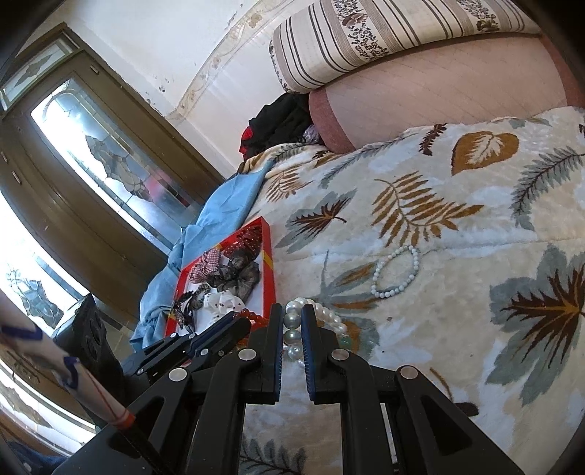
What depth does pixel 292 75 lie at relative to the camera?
0.427 meters

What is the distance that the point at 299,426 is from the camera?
0.575 ft

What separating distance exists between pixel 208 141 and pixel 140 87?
2.085 ft

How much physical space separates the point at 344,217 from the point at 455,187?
178mm

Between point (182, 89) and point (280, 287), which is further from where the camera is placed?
point (182, 89)

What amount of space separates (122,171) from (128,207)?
214 mm

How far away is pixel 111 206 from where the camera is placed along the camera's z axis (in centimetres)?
87.5

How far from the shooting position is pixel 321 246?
329mm

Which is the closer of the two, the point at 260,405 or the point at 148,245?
the point at 260,405

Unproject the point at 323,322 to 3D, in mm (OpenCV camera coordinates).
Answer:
(19, 40, 121)

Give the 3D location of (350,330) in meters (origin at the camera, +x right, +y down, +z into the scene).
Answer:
(0.066, 0.083, 0.225)

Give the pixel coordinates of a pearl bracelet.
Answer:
(292, 322)

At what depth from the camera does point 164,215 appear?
1106 mm

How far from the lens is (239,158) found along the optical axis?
124.5 centimetres

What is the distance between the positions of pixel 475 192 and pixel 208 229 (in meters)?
0.709

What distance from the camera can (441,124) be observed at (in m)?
0.344

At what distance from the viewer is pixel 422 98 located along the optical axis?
332 millimetres

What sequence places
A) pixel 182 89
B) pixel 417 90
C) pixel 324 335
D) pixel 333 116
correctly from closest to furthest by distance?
1. pixel 324 335
2. pixel 417 90
3. pixel 333 116
4. pixel 182 89
